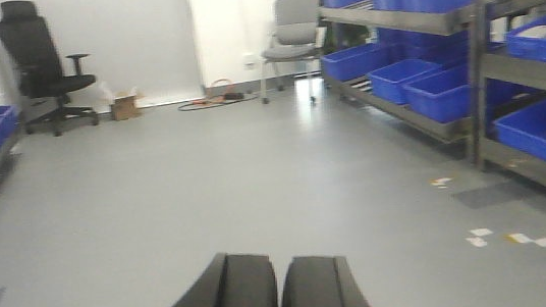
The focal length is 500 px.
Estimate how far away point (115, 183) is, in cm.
294.4
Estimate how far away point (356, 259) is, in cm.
183.6
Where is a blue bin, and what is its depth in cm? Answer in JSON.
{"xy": [382, 84], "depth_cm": 316.6}
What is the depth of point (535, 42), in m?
2.033
